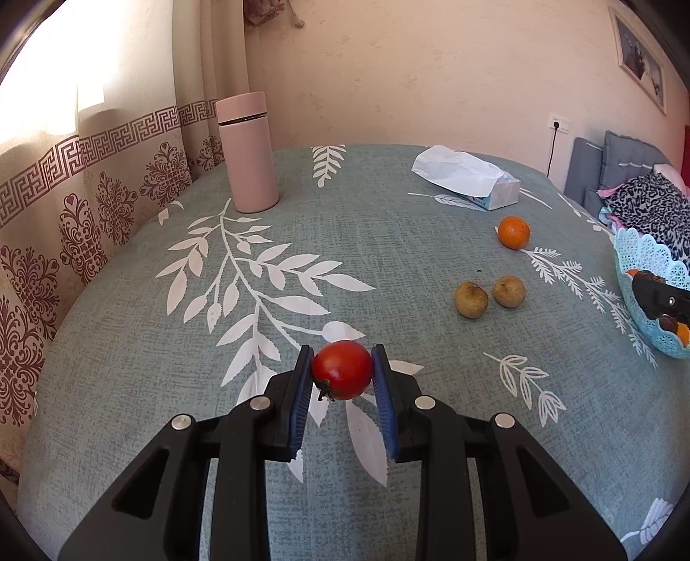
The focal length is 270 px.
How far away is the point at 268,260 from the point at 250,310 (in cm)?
6.4

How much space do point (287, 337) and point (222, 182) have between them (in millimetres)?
367

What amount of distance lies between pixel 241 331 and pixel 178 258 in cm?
13.2

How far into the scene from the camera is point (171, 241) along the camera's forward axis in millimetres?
269

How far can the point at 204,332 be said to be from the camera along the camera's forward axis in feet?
0.595

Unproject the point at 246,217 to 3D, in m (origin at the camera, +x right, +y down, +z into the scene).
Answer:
(-0.124, -0.086, 0.321)

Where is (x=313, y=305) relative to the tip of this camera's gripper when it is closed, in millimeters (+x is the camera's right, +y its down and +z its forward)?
(-22, -19, 73)

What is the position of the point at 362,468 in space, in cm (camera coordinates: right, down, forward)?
(1.0, 9.4, 11.2)

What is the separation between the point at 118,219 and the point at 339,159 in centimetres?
41.5

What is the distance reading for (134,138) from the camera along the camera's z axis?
0.319m

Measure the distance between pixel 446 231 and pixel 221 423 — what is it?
11.00 inches

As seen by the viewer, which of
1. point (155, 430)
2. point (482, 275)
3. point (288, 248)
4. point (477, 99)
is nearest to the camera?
point (155, 430)

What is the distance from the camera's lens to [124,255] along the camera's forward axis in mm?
247

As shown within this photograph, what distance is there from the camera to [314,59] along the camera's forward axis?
805 millimetres

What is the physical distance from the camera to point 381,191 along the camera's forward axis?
1.181 ft

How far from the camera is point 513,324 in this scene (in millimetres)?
181

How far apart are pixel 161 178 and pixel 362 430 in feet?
1.749

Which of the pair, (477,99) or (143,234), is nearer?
(143,234)

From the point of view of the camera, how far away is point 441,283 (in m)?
0.219

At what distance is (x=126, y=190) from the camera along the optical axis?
1.131ft

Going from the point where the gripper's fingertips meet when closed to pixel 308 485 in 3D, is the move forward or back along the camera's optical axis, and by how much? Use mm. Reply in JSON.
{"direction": "back", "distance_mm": 25}

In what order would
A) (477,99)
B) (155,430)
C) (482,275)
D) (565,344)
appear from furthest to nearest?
(477,99), (482,275), (565,344), (155,430)

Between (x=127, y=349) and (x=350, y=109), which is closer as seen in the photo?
(x=127, y=349)

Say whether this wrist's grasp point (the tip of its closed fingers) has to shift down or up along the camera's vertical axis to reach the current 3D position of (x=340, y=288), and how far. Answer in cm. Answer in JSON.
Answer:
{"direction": "up", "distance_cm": 3.1}

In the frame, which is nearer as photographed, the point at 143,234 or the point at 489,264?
the point at 489,264

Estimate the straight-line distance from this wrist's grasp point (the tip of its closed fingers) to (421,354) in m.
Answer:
0.065

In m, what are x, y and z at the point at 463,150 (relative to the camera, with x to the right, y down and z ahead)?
(0.584, -0.645, 1.071)
